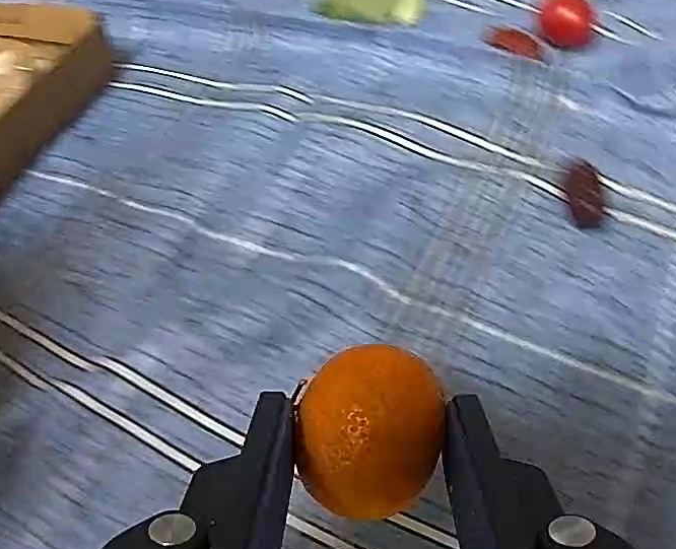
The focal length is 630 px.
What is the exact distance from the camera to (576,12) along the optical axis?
0.917 ft

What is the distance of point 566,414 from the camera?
182 millimetres

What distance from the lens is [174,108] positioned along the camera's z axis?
29.4 centimetres

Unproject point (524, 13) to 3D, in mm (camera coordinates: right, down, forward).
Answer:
(104, -146, 317)

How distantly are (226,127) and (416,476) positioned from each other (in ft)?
0.677

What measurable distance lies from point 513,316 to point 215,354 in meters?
0.101

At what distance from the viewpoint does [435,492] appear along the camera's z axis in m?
0.173

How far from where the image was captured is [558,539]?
76 mm

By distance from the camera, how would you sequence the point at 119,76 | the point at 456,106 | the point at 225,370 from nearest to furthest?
the point at 225,370 < the point at 456,106 < the point at 119,76

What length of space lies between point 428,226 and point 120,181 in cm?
13.7

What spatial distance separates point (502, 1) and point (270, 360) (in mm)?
250

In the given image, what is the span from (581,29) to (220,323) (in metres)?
0.226

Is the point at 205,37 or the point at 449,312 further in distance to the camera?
the point at 205,37

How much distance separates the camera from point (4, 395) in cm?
20.3

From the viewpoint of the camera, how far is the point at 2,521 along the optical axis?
0.174 m

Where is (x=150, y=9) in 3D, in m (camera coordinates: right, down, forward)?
(-0.114, -0.158, 0.340)

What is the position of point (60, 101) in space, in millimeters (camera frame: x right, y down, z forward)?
(-142, -86, 286)

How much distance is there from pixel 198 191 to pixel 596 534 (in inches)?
8.39

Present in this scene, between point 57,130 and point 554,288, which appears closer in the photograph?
point 554,288

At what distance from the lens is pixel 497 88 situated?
27.6 cm

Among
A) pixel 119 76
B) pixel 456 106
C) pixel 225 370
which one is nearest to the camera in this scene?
pixel 225 370

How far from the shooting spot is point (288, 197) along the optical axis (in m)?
0.247

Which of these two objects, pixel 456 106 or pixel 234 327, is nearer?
pixel 234 327
